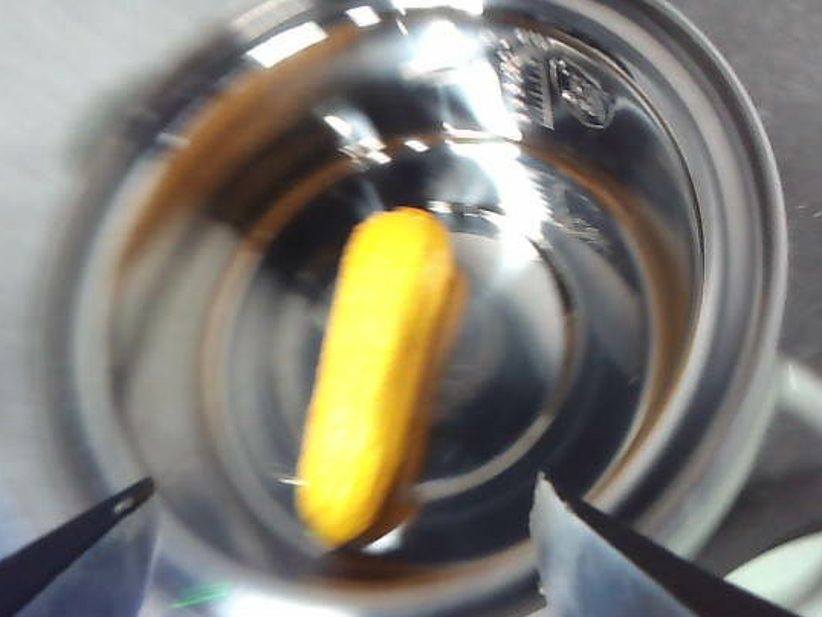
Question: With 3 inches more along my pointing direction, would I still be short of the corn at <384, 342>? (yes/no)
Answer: Yes.

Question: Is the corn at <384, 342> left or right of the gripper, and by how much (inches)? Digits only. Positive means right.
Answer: +0.5

